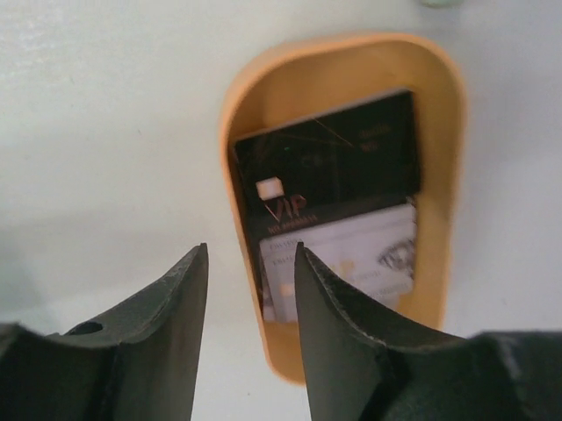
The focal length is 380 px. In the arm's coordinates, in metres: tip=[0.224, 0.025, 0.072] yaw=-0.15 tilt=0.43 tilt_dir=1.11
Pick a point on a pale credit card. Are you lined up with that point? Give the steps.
Pale credit card: pixel (363, 245)
Going straight down, the gripper lands at: (241, 218)
Offset right in the picture ≈ 0.067 m
Offset up in the picture ≈ -0.026 m
Picture right, in the arm's axes = (cos(yaw), sin(yaw)) = (cos(-0.15), sin(-0.15)) = (0.989, -0.149)
Picture up, in the arm's axes = (-sin(yaw), cos(yaw)) = (0.149, 0.989)
Move = offset right × picture right + offset up × picture up = 0.067 × (0.989, -0.149) + (-0.026) × (0.149, 0.989) = (0.062, -0.036) m
Target = tip + move = (0.224, 0.025) + (0.062, -0.036) = (0.286, -0.011) m
Distance to move = √(0.062² + (-0.036)²) = 0.072 m
Lined up (within 0.02 m)? 0.072 ≥ 0.02, so no
